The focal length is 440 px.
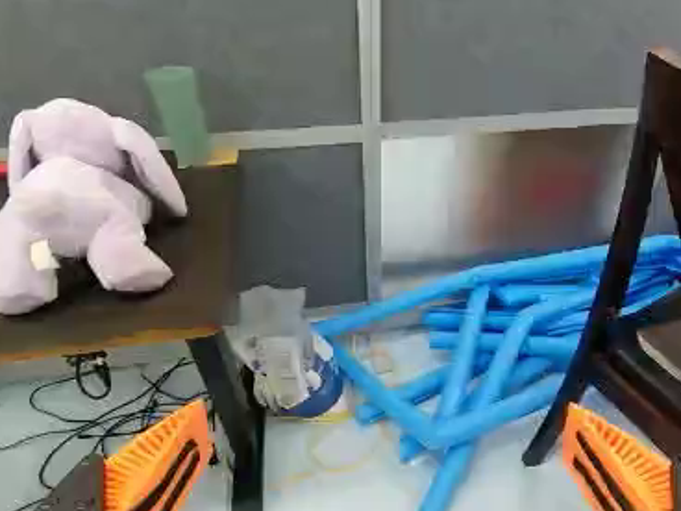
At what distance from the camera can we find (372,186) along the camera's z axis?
116.2 cm

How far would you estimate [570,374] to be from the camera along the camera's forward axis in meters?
0.816

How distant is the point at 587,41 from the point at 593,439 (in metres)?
1.162

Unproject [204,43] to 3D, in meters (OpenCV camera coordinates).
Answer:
(-0.258, -0.402, 0.956)

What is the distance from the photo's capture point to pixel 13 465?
1116 millimetres

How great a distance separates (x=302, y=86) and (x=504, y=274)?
76.2 cm

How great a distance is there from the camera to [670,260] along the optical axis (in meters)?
1.279

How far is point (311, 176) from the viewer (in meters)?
1.133

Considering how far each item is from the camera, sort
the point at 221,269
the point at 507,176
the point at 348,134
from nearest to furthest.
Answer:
the point at 221,269 → the point at 348,134 → the point at 507,176

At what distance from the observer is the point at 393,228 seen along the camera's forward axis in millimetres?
1244

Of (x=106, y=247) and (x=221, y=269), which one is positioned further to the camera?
(x=221, y=269)

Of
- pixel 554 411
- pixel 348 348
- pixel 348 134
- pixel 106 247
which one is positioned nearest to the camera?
pixel 106 247

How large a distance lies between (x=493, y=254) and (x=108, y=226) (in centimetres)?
106.6

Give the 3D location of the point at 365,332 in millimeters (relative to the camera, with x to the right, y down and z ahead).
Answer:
(81, 252, 1418)

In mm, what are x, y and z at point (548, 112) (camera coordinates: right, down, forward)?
(521, -356, 1121)

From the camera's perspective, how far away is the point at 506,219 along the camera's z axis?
128.1 cm

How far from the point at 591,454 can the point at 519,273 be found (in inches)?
49.23

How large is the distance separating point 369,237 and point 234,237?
22.60 inches

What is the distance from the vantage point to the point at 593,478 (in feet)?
0.447

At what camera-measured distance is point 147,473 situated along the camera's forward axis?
0.437 ft

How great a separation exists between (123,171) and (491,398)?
87.6cm

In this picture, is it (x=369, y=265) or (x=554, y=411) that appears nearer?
(x=554, y=411)

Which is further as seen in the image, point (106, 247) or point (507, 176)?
point (507, 176)
